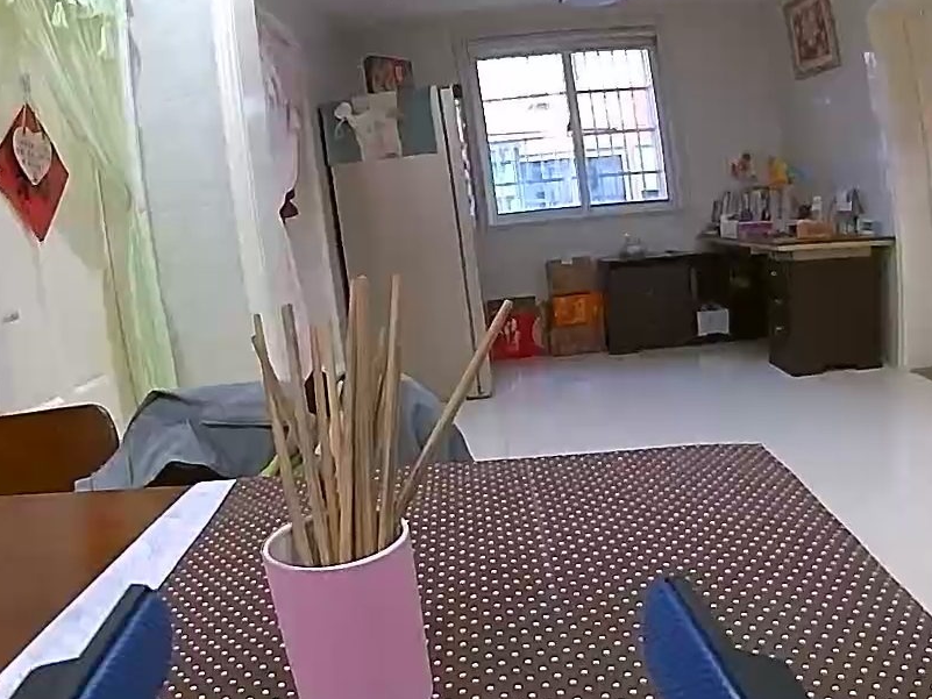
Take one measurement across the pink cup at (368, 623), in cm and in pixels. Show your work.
Physical span ≈ 7.7 cm
Endpoints: (282, 637), (421, 616)
Span in the image = √((421 - 282)² + (637 - 616)²) = 141 px
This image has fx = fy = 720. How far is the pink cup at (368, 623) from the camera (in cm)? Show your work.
Distance = focal length × physical span / span in the image = 720 × 7.7 / 141 = 39.3 cm
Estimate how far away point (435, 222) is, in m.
3.812
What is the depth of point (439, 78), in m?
4.757
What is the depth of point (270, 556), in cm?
39.4
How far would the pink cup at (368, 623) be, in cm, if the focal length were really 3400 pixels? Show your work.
Distance = focal length × physical span / span in the image = 3400 × 7.7 / 141 = 185.7 cm
